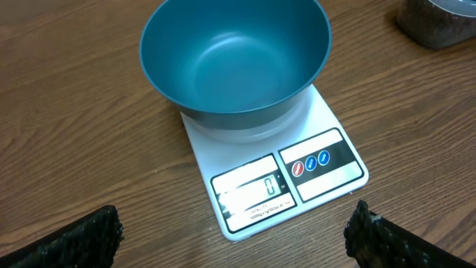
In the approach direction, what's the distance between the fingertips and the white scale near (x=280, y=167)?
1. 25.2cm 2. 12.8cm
2
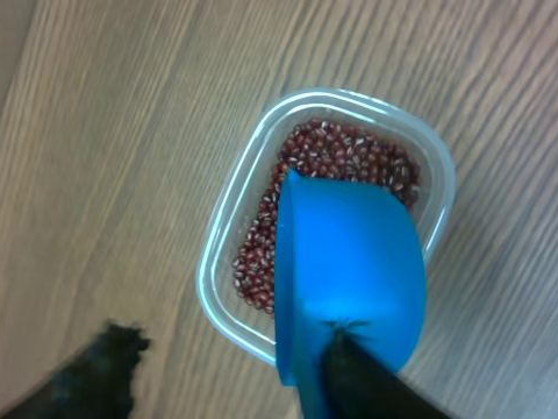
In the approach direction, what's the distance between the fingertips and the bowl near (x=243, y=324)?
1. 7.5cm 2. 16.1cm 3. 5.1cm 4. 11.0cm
4
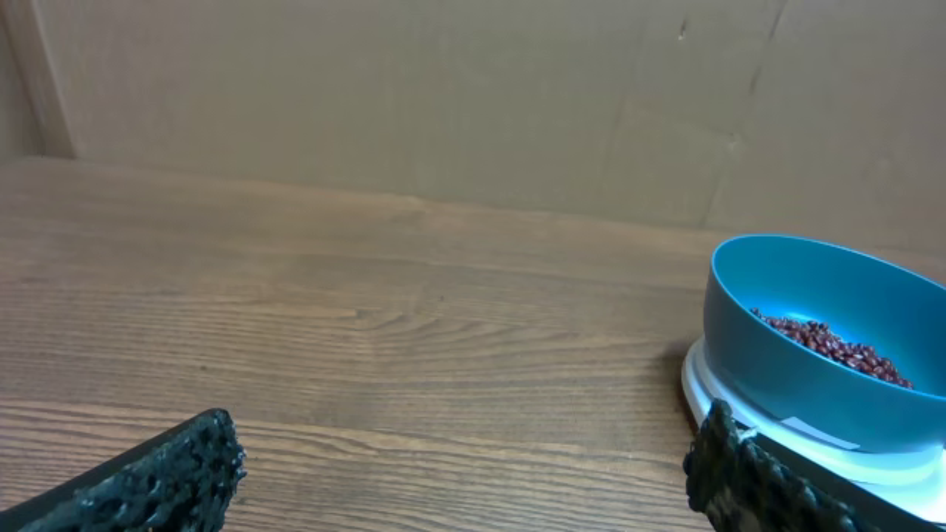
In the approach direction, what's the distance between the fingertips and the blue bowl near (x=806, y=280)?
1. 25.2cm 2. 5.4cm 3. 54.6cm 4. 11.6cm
1
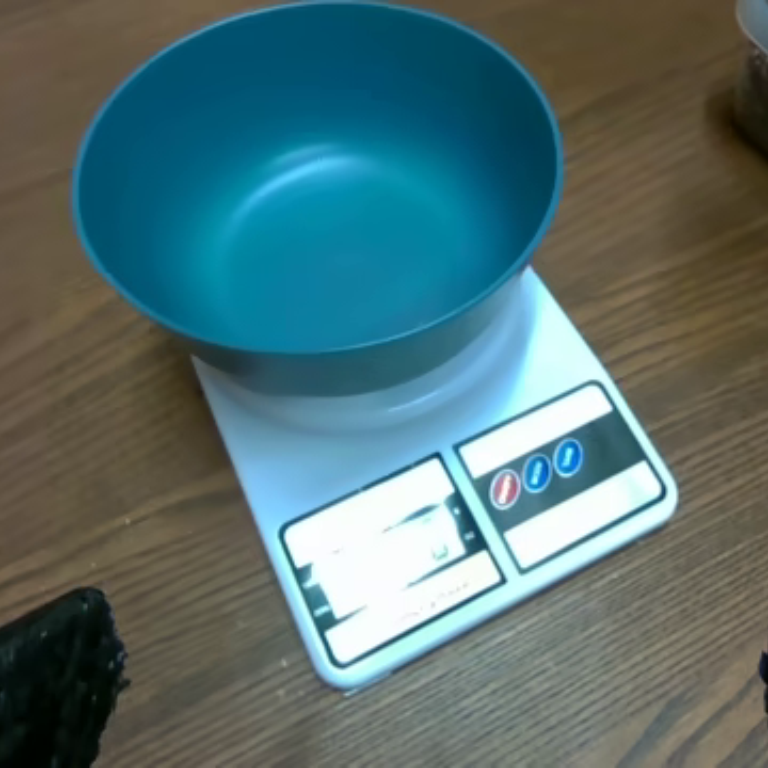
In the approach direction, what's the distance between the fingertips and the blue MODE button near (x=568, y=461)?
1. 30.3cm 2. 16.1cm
2
